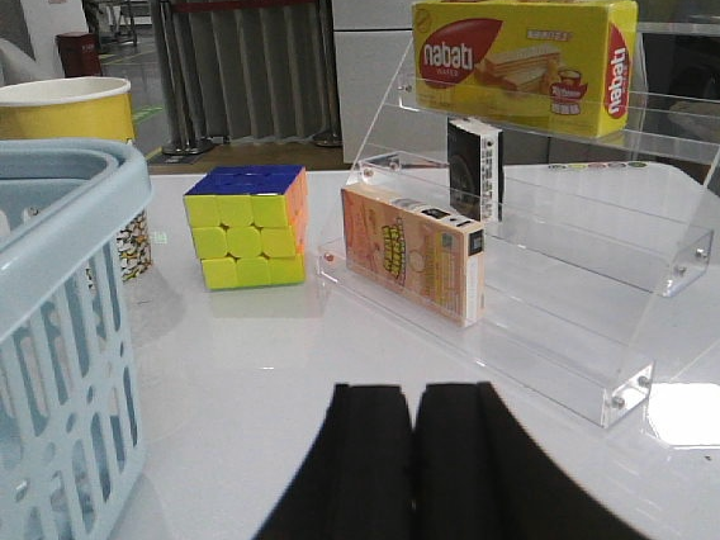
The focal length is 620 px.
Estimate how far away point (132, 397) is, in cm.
33.4
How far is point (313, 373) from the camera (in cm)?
45.2
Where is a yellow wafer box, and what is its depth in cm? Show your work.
Position in the image: (527, 62)
Endpoints: (524, 123), (525, 1)
Apparent size = sqrt((525 - 524)^2 + (123 - 1)^2) = 122 px
Real size ≈ 8.9 cm
Depth = focal length * real size / apparent size = 620 * 8.9 / 122 = 45.2 cm
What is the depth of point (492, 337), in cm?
48.6
